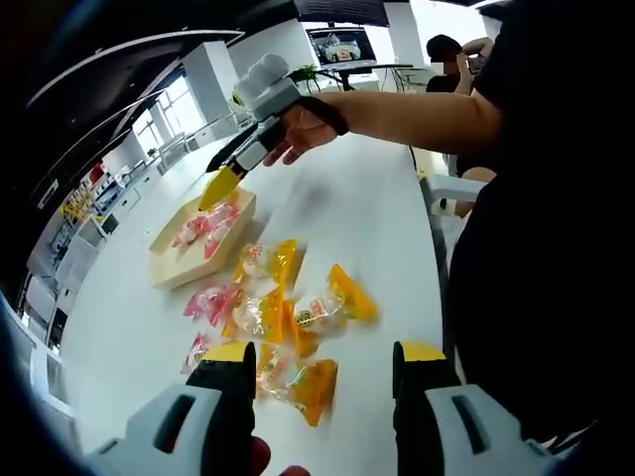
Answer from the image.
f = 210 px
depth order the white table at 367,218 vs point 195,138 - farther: point 195,138
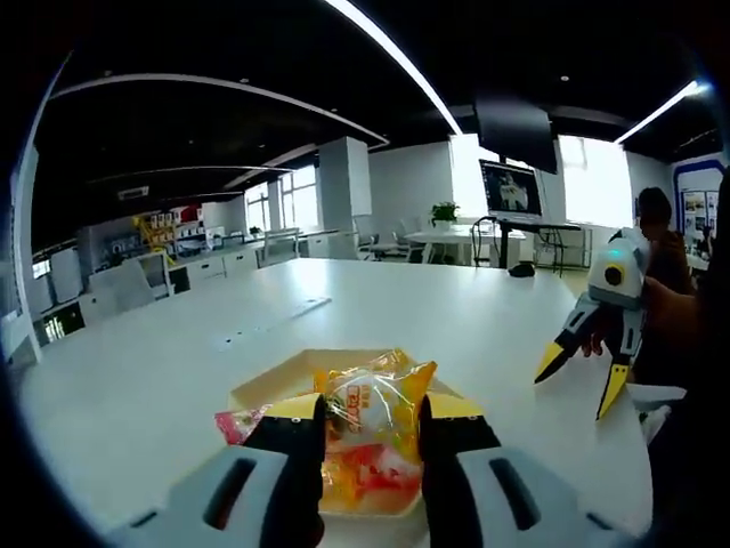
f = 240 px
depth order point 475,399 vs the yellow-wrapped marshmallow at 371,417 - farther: point 475,399
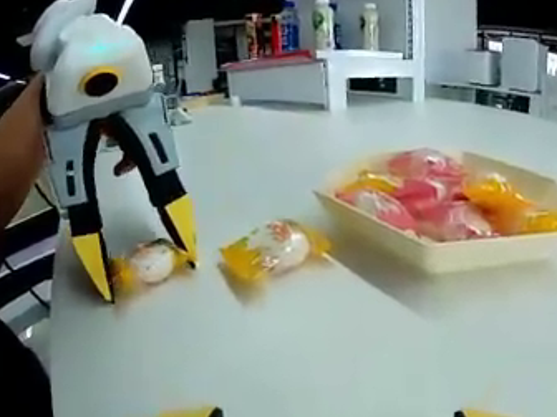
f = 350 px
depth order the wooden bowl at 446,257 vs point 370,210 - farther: point 370,210
